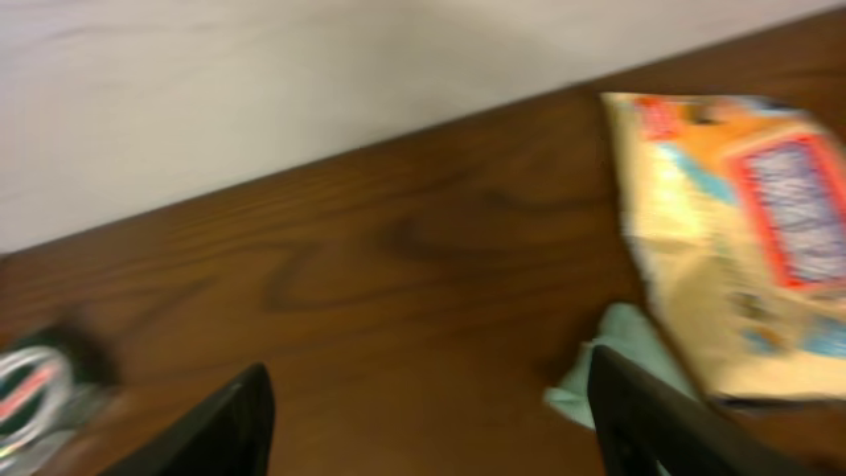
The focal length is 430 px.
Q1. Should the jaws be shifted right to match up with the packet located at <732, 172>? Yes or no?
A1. Yes

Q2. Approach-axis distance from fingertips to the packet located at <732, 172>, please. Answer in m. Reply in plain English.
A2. The remaining forward travel before the fingers are even with the packet located at <732, 172> is 0.210 meters.

